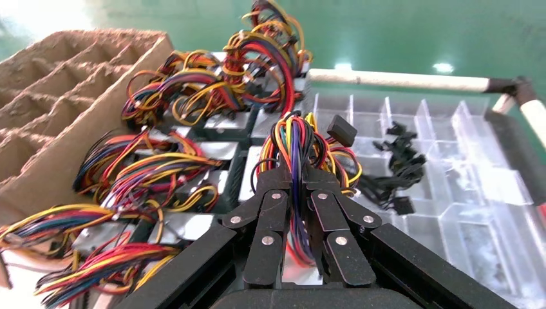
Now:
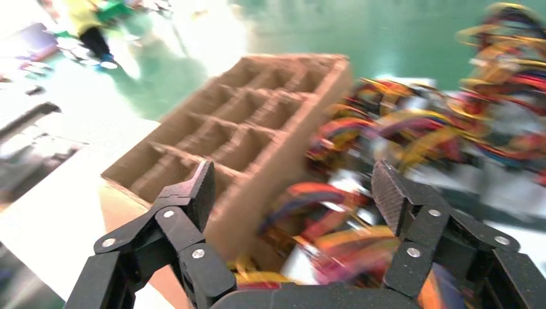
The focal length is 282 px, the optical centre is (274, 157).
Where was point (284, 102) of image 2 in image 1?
[104, 73]
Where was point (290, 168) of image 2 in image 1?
[108, 130]
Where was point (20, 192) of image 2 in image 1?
out of view
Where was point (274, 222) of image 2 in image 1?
[86, 174]
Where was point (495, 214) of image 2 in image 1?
[254, 141]
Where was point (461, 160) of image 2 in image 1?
[238, 108]
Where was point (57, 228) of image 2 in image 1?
out of view
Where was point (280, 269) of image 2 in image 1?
hidden
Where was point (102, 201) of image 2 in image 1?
out of view
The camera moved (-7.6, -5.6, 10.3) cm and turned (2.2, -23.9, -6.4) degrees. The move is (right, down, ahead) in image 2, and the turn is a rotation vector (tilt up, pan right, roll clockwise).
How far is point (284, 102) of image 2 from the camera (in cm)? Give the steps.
In image 1: (104, 73)
Lens distortion: small
Without the rotation = (104, 73) rotated by (-2.2, 23.9, 6.4) degrees = (247, 85)
Disparity in x = 247 - 284 = -37 px
Pixels from centre = 247 - 274 = -27 px
Depth = (focal length · move right - pixels from centre · move ahead) / disparity = (282 · (-7.6) - (-27) · 10.3) / (-37) = (-2143.2 - (-278.1)) / (-37) = -1865.1 / (-37) = 50.4 cm
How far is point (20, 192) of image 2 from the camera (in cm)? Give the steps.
In image 1: out of view, so can't triangulate
Depth by eye ≈ 155.6 cm
